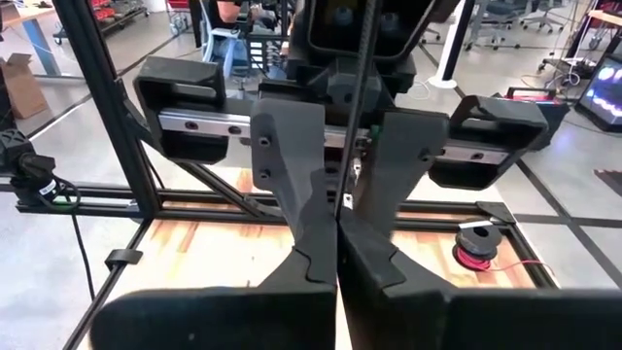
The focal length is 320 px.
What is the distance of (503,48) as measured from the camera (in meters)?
4.309

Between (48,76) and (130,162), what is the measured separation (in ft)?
12.725

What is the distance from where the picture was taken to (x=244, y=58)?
2148 millimetres

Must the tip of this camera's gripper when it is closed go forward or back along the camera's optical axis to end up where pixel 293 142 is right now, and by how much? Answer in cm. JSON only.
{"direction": "forward", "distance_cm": 2.7}

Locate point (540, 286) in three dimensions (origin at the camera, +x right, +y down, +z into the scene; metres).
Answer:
(0.399, 0.196, 0.537)

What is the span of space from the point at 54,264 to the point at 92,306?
134.7cm

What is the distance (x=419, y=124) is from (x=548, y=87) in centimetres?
403.7

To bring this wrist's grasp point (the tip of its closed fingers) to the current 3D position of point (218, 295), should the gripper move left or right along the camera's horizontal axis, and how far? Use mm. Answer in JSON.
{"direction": "left", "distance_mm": 21}

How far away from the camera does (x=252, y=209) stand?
0.623 meters

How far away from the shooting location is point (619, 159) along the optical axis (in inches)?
90.18

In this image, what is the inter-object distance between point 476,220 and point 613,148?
2.687 meters

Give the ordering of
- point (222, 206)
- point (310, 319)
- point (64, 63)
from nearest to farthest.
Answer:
point (310, 319), point (222, 206), point (64, 63)

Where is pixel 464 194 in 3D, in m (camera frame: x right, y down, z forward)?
(0.353, 0.051, 0.717)

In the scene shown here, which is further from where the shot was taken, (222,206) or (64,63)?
(64,63)

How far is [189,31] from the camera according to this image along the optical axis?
4623 millimetres

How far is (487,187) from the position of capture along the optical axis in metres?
0.182

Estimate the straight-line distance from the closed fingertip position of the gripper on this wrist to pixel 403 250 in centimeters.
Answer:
53.5

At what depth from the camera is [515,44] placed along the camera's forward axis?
13.674 feet

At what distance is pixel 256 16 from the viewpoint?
202.9 cm

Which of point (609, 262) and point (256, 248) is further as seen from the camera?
point (609, 262)

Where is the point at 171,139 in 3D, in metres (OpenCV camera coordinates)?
(-0.073, -0.018, 0.167)

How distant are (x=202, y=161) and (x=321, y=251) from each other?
4.81 inches

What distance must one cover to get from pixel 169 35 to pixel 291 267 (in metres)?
5.249

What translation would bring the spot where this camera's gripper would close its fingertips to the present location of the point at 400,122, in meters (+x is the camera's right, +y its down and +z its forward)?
(0.029, -0.040, 0.029)

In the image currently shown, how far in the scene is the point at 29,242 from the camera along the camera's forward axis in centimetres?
160.7

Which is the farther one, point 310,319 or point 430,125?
point 430,125

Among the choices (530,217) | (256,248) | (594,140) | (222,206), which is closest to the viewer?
(256,248)
